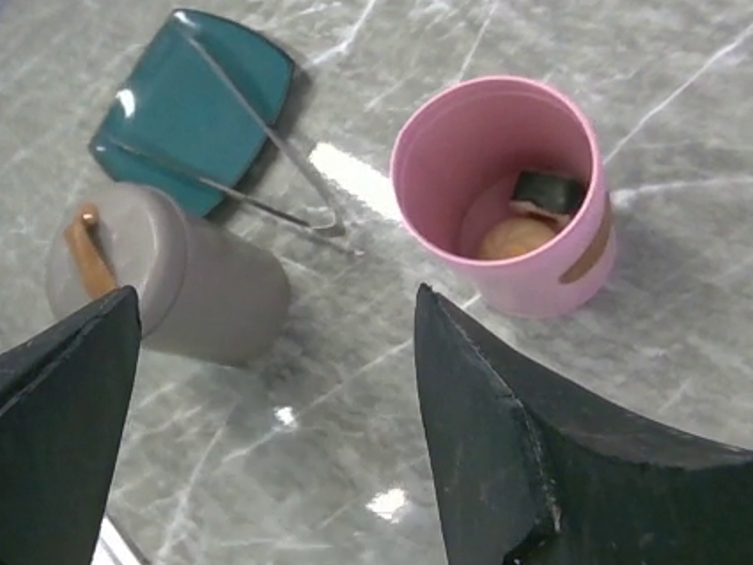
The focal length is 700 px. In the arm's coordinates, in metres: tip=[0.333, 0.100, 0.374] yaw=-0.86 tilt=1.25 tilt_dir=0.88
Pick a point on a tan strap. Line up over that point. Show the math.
Tan strap: at (94, 264)
Going straight down, the gripper lands at: (549, 411)
Error right in the image ≈ -0.237 m
Error up in the image ≈ 0.084 m
Image right, in the arm's axes = (cos(yaw), sin(yaw)) = (cos(-0.86), sin(-0.86)) = (0.652, -0.758)
Image up, in the arm's axes = (-sin(yaw), cos(yaw)) = (0.758, 0.652)
Move = error right × image right + error up × image up = -0.237 × (0.652, -0.758) + 0.084 × (0.758, 0.652) = (-0.091, 0.234) m
Goal = tip + move = (0.333, 0.100) + (-0.091, 0.234) = (0.242, 0.334) m
Length of the move = √((-0.091)² + 0.234²) = 0.251 m
Lined up already (within 0.02 m)? 0.251 ≥ 0.02, so no
